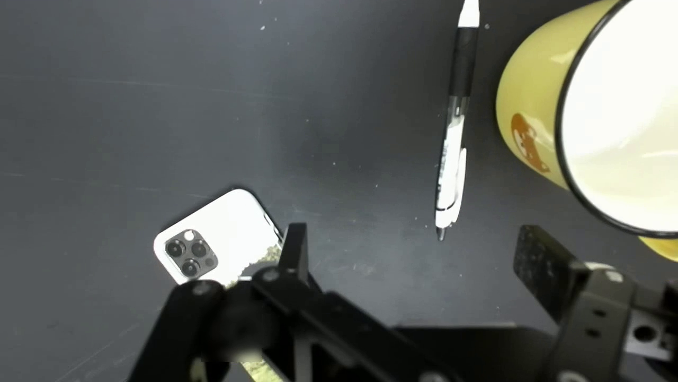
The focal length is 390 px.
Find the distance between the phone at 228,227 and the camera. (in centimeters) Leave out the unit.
24
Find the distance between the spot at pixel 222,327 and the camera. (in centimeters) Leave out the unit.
11
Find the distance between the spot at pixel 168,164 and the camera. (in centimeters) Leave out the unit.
24
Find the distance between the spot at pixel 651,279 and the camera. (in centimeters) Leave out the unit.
25
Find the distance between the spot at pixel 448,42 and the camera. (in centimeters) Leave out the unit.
21
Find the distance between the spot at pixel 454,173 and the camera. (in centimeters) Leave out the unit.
23
